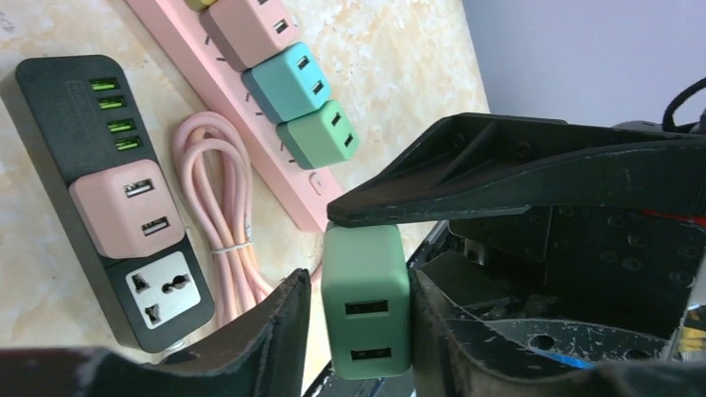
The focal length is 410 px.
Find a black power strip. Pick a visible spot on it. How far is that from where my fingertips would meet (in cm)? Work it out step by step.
Where the fingertips would meet: pixel (357, 280), depth ≈ 14.9 cm
Black power strip: pixel (65, 94), depth ≈ 19.6 cm
Ahead = object depth - fingertip depth = 19.6 - 14.9 = 4.7 cm
Right of the fingertips ≈ -14.1 cm
Down from the fingertips ≈ -8.4 cm
Distance = √(ahead² + right² + down²) = √(4.7² + (-14.1)² + (-8.4)²) = 17.1 cm
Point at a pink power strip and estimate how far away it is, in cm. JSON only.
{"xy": [305, 189], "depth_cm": 31.9}
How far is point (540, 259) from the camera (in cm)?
17.7
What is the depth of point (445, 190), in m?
0.141
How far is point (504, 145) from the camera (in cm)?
16.6
